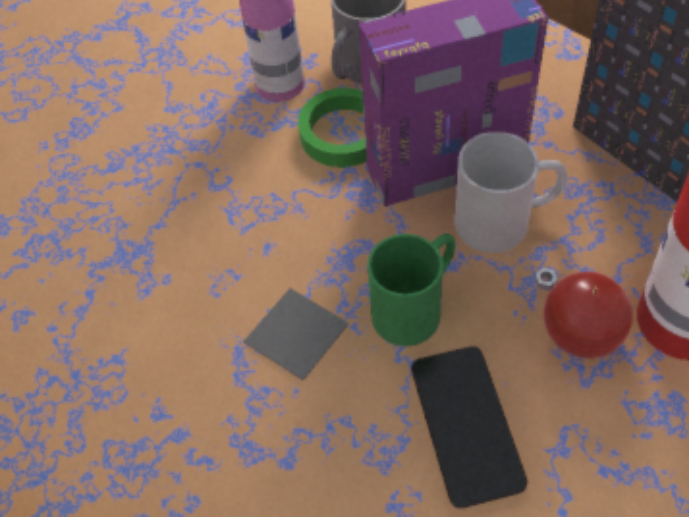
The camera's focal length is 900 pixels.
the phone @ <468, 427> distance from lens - 32.1 inches
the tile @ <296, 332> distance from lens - 35.0 inches
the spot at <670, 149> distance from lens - 35.8 inches
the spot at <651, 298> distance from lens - 32.4 inches
